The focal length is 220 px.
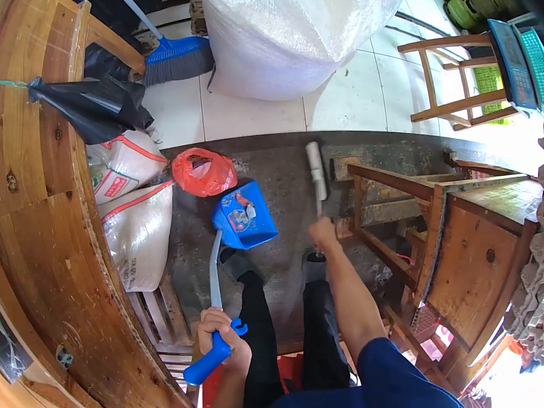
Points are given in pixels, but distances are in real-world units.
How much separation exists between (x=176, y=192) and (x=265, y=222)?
405 mm

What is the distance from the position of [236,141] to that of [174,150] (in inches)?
9.93

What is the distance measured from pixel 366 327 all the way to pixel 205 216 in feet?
2.491

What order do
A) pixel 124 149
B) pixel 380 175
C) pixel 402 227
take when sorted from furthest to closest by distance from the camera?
pixel 402 227 → pixel 380 175 → pixel 124 149

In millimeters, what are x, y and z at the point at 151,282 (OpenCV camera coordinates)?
(-462, 305, 738)

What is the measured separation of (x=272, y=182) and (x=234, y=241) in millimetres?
289

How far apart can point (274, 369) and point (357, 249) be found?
694 mm

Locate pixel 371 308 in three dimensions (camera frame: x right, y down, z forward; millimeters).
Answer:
(188, 190, 351)

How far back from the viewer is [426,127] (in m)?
0.916

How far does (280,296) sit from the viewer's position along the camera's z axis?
3.506 feet

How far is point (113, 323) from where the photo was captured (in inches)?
12.81

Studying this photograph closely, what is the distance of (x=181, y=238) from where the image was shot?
943 mm

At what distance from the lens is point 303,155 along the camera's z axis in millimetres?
924

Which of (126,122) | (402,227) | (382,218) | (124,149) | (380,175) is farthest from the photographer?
(402,227)

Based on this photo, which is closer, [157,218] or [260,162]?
[157,218]

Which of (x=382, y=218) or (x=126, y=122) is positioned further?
(x=382, y=218)

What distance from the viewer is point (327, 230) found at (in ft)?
1.802

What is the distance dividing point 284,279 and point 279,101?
0.804 m

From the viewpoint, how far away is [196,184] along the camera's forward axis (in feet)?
2.078

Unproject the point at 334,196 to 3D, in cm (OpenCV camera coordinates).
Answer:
(27.8, -3.4, 97.3)

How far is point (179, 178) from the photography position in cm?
68.1

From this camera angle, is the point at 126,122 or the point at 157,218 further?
the point at 157,218

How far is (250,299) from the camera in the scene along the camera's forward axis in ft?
2.679
